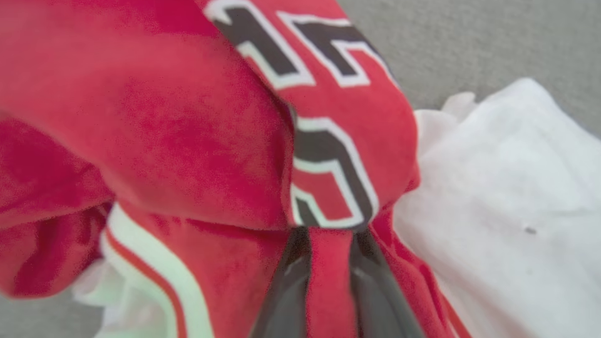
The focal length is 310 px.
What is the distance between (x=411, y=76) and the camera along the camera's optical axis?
0.158 metres

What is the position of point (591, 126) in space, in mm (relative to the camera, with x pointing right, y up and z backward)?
(141, 21, -133)

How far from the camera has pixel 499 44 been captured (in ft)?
0.517

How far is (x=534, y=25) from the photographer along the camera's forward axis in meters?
0.159

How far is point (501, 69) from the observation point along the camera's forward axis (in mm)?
152

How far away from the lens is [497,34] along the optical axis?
0.525 feet

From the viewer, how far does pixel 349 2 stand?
18.5 cm

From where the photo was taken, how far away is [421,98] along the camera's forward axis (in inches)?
6.02

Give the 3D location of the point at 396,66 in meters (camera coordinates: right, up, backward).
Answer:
(0.052, 0.056, -0.163)

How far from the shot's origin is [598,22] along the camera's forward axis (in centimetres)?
15.5

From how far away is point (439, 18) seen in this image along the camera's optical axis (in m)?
0.170
